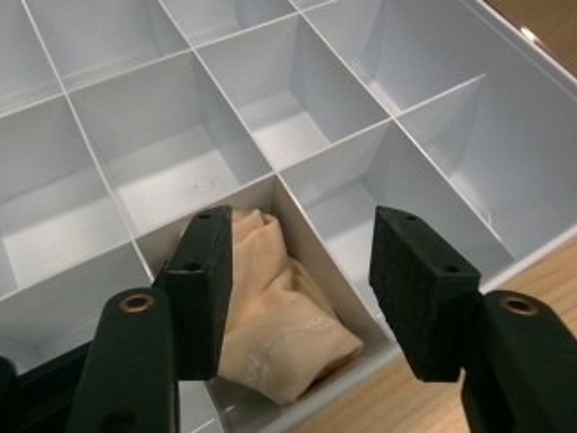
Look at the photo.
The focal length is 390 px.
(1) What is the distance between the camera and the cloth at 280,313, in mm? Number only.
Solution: 149
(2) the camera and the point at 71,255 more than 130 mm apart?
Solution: yep
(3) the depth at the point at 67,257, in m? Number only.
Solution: 0.187
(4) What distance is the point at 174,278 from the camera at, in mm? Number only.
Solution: 71
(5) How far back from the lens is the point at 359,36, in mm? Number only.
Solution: 247
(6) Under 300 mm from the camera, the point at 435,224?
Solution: yep
